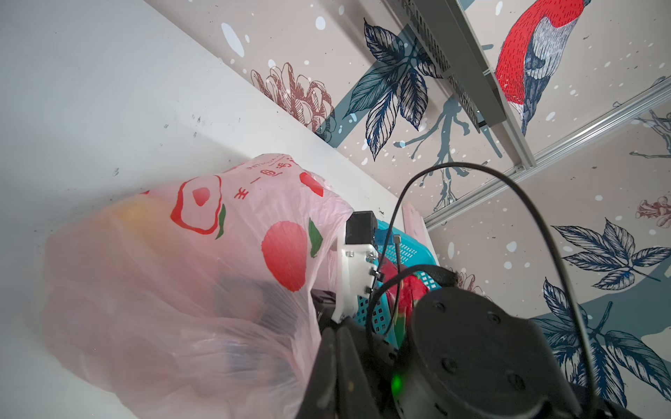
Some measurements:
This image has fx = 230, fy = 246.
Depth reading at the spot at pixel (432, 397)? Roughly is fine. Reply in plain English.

10 cm or so.

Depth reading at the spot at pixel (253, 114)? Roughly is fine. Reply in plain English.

53 cm or so.

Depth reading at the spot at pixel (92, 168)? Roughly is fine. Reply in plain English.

26 cm or so.

